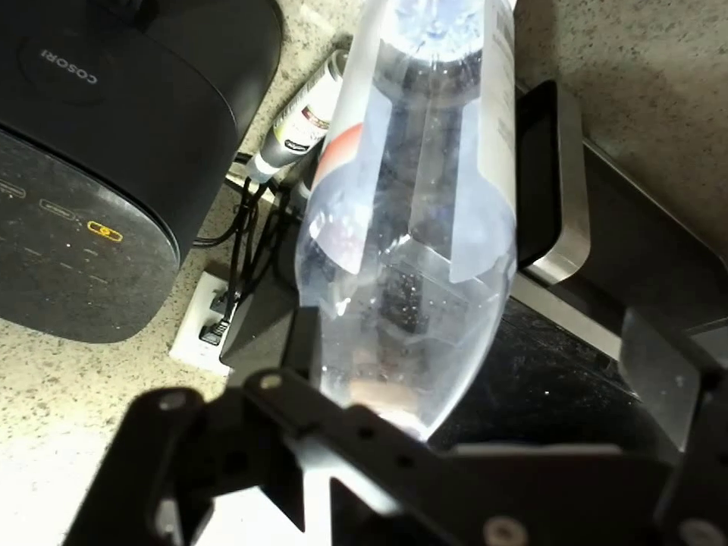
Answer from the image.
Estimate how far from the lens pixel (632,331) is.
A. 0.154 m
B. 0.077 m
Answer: A
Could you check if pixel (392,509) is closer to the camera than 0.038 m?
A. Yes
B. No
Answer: B
